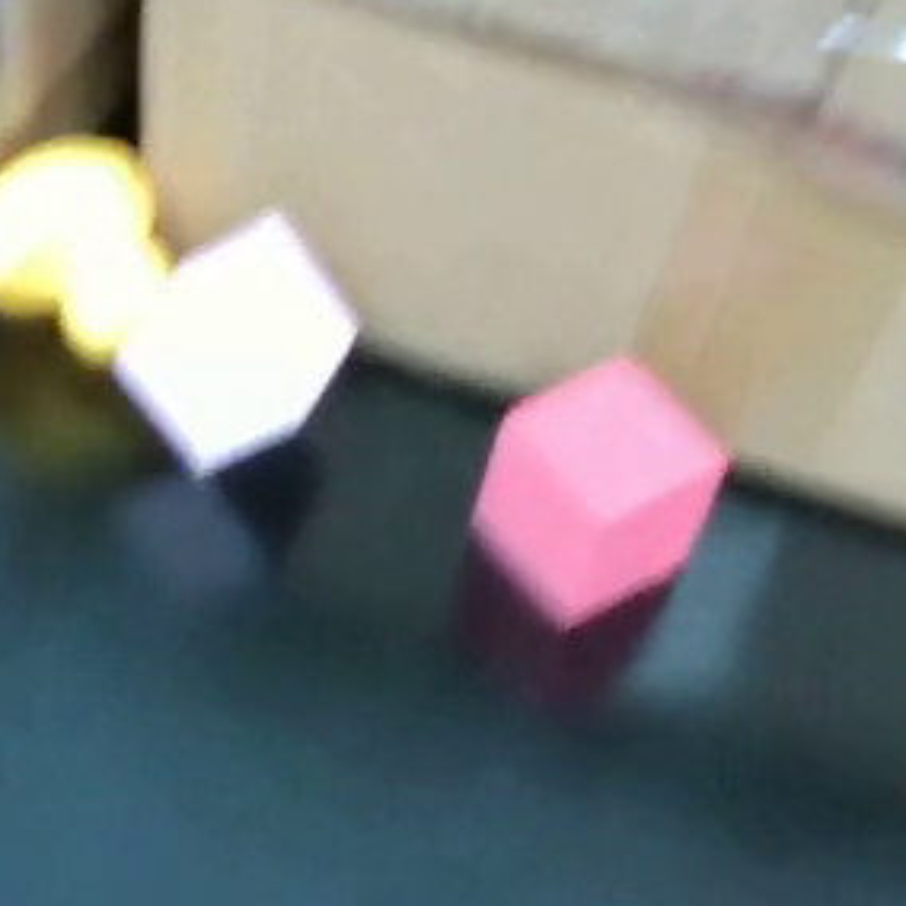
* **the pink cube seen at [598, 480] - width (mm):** 57
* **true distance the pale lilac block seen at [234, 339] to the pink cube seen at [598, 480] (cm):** 9.6
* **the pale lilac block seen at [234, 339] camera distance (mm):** 464
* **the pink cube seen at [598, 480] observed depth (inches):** 16.8
